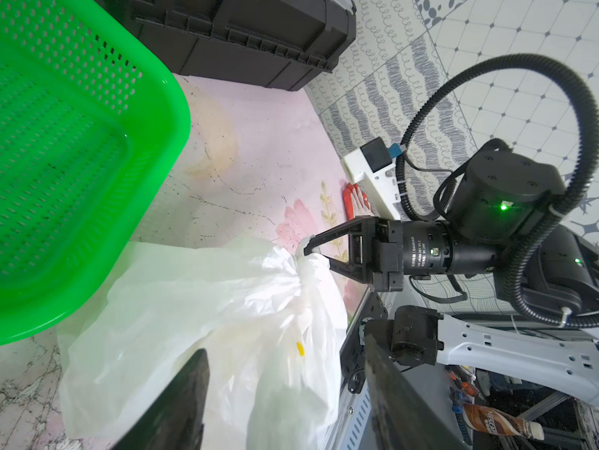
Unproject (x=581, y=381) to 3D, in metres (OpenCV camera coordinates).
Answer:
(0.368, 0.191, 0.354)

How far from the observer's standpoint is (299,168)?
20.91 inches

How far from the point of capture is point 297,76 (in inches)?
19.94

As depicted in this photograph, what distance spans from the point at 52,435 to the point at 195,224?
0.228 m

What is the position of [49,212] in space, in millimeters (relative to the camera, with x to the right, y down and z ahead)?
(-250, -12, 239)

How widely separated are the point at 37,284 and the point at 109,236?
0.328ft

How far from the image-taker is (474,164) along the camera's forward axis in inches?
8.95

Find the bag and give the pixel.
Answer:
[186, 312]

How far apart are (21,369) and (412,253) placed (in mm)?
370

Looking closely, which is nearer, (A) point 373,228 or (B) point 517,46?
(A) point 373,228

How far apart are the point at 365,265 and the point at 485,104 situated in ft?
1.519

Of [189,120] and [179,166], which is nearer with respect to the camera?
[189,120]

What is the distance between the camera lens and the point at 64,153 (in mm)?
256

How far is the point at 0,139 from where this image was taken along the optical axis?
224 mm

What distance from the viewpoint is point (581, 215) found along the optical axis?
521mm

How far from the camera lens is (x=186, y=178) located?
35.1cm

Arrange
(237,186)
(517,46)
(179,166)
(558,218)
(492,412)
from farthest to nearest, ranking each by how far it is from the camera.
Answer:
1. (492,412)
2. (517,46)
3. (237,186)
4. (179,166)
5. (558,218)

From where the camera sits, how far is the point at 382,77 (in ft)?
1.918
